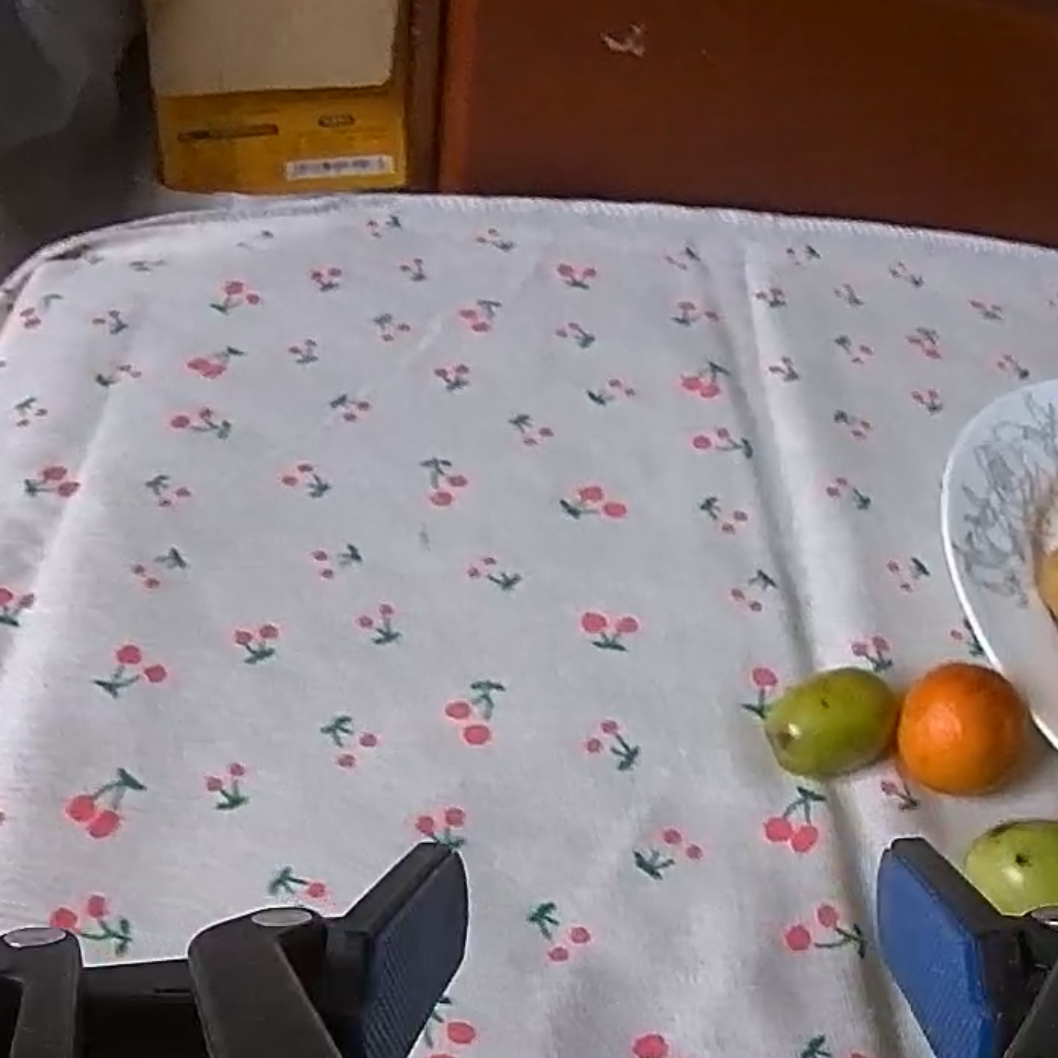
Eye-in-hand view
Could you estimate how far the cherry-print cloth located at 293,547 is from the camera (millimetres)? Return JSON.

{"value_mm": 283}

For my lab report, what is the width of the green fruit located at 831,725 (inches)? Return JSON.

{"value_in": 1.2}

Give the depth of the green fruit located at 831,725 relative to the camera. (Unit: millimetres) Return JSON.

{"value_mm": 251}

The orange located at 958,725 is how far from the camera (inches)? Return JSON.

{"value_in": 9.8}

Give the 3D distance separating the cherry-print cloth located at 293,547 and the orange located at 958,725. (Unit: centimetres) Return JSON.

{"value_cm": 17.2}

